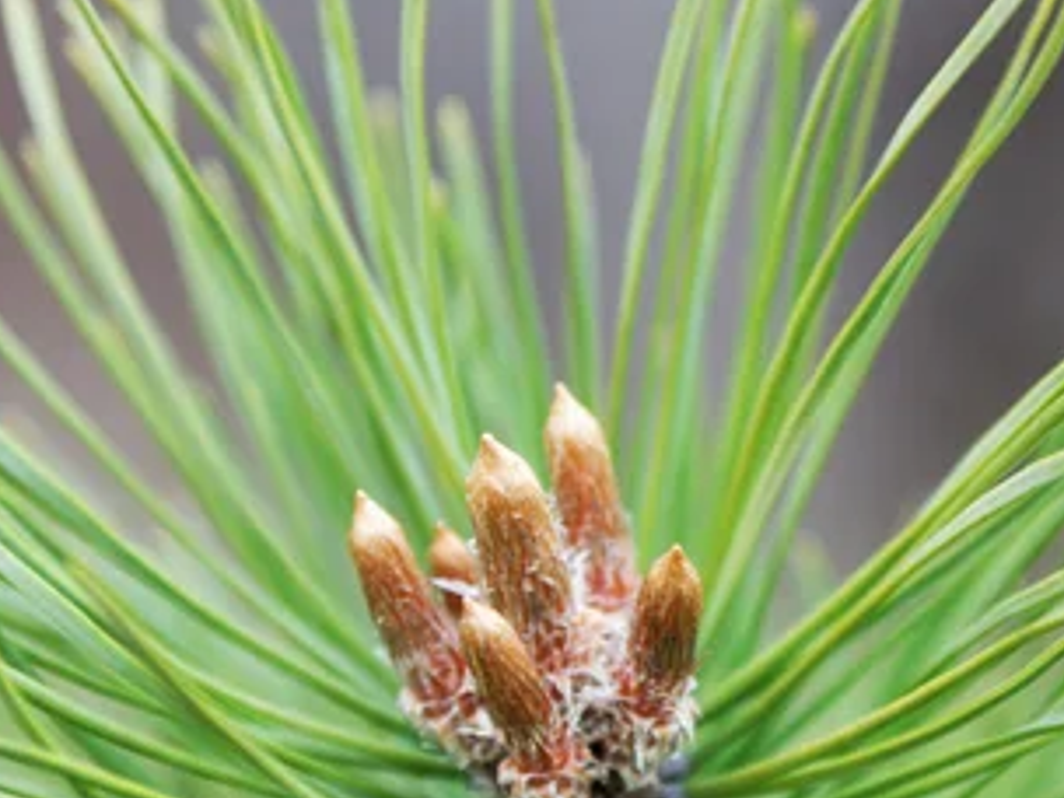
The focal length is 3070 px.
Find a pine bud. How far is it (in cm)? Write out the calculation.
Pixel: (523, 554)
Opposite edges: (488, 435), (558, 673)
Size in pixels = sqrt((558 - 488)^2 + (673 - 435)^2) = 248 px
Real size ≈ 1.4 cm
Distance = focal length * real size / size in pixels = 3070 * 1.4 / 248 = 17.3 cm
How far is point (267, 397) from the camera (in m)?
0.206
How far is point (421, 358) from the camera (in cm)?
19.1
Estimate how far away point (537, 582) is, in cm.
17.4
